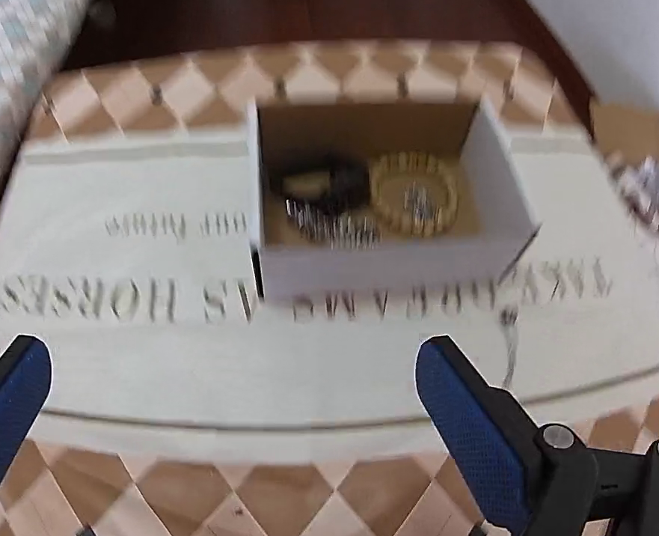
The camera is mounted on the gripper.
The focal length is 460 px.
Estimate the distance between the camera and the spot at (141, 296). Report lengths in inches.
12.0 in.
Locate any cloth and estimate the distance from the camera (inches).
(152, 357), 11.2 in
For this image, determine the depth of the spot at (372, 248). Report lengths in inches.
10.3 in.
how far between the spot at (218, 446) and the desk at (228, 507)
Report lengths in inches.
1.6 in.
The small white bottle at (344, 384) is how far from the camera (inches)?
Small white bottle not found.
